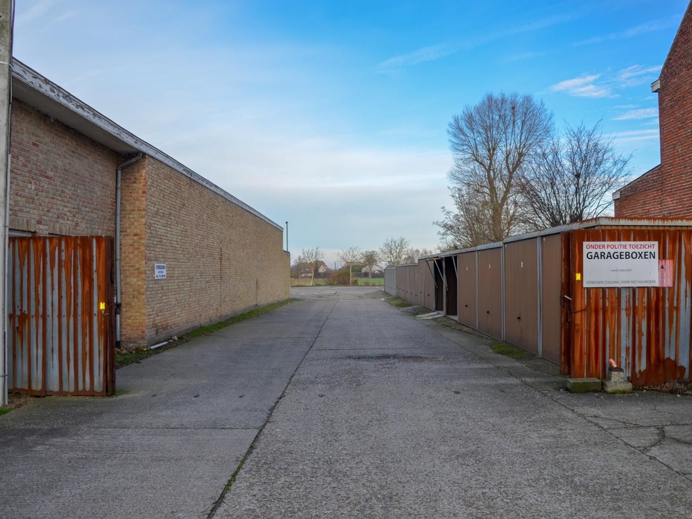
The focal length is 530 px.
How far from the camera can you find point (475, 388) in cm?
781

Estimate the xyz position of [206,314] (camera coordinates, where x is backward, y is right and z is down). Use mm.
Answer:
(-16815, -4420, 1750)

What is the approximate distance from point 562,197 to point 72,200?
66.9ft

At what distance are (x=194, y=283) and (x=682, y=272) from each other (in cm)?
1244

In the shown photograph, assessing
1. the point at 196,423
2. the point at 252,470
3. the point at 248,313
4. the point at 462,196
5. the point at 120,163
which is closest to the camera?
the point at 252,470

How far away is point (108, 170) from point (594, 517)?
1133 cm

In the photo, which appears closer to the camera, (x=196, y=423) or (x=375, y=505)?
(x=375, y=505)

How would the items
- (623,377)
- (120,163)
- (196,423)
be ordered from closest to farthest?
(196,423)
(623,377)
(120,163)

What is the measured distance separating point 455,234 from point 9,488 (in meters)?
35.1

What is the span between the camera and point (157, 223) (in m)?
12.9

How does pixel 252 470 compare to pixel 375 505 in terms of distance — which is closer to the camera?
pixel 375 505

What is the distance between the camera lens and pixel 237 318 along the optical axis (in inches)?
809

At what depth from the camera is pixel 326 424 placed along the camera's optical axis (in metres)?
5.93

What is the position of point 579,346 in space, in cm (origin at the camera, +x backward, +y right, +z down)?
(-734, 330, 124)

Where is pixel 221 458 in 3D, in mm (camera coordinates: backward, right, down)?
(-4889, -1145, 1832)

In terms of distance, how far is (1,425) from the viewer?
597cm

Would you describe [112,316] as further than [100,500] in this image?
Yes

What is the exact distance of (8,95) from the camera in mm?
6623

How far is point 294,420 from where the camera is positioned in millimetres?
6146

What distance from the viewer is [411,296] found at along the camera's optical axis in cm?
3208

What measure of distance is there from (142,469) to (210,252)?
1345 cm

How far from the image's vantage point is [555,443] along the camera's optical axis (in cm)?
518

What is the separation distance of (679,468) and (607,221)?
4.37 meters
